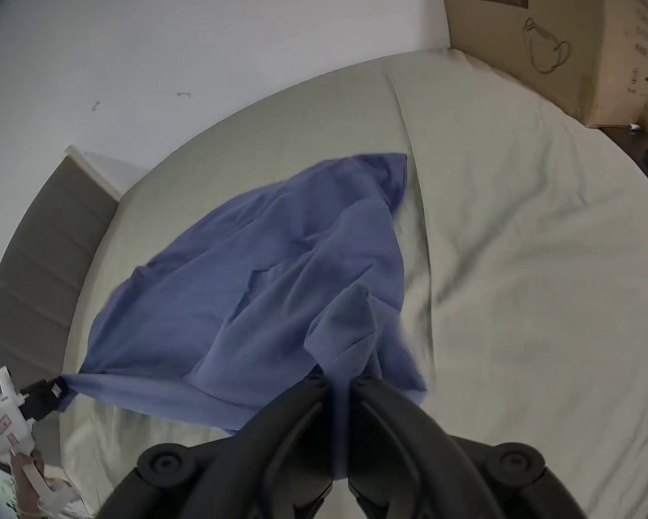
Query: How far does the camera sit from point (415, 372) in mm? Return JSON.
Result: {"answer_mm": 169}
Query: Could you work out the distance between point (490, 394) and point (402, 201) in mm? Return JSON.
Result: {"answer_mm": 214}
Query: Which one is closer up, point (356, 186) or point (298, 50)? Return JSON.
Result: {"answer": "point (356, 186)"}
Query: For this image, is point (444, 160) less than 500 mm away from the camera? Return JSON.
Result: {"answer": true}
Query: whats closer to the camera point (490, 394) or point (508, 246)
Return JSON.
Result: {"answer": "point (490, 394)"}
